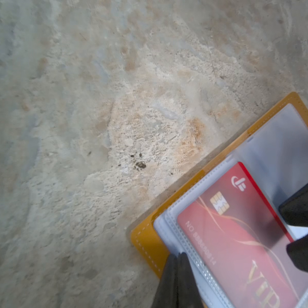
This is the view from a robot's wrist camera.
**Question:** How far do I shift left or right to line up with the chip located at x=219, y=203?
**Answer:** 2.7 centimetres right, more or less.

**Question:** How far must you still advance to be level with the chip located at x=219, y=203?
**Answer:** Around 2.0 centimetres forward.

